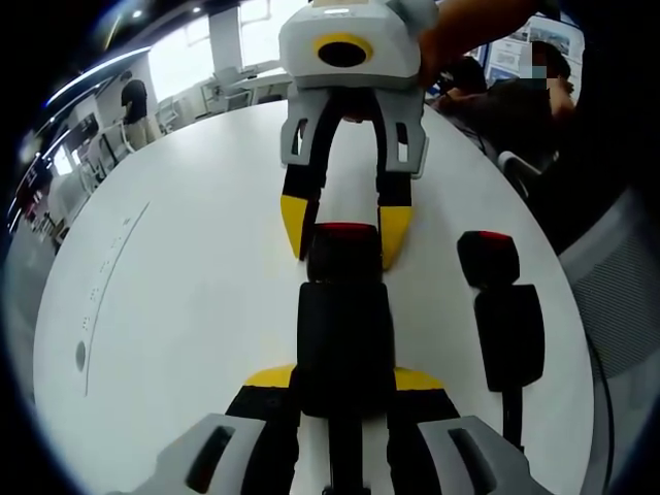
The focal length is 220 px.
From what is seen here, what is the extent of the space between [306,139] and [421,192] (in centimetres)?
14.0

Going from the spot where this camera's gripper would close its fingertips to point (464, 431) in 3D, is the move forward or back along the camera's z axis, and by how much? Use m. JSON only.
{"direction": "back", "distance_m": 0.070}

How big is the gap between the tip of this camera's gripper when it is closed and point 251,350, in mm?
63

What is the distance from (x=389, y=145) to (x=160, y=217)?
11.00 inches

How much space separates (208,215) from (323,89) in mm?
171

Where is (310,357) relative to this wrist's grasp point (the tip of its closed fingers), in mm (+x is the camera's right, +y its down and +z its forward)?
(-18, -14, -17)

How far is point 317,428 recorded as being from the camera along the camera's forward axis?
0.331 feet

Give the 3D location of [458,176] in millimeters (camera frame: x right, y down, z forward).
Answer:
(155, -115, 240)

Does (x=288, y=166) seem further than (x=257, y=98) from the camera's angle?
No

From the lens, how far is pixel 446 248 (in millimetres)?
173

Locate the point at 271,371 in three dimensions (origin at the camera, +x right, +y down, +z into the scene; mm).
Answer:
(-33, 52, 93)

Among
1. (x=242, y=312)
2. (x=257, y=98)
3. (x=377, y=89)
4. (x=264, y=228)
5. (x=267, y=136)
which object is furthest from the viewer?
(x=257, y=98)

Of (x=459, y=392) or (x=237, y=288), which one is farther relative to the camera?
(x=237, y=288)

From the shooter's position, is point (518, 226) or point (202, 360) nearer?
point (202, 360)

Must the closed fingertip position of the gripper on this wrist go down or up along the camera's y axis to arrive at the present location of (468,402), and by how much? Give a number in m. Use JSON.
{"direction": "down", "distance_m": 0.032}

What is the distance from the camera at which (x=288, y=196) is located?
0.465 feet

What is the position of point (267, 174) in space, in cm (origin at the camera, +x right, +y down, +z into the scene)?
(-8.7, -10.8, 23.6)

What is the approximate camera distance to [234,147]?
293mm

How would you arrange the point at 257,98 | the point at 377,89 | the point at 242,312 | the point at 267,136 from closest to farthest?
1. the point at 377,89
2. the point at 242,312
3. the point at 267,136
4. the point at 257,98

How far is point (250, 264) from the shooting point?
165mm

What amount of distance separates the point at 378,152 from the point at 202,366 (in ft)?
0.629

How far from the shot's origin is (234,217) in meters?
0.197

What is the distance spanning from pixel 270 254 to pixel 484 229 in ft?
0.677

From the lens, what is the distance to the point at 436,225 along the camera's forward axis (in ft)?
0.617

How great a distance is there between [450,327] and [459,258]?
64mm

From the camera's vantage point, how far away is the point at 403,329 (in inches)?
5.34

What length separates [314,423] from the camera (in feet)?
0.337
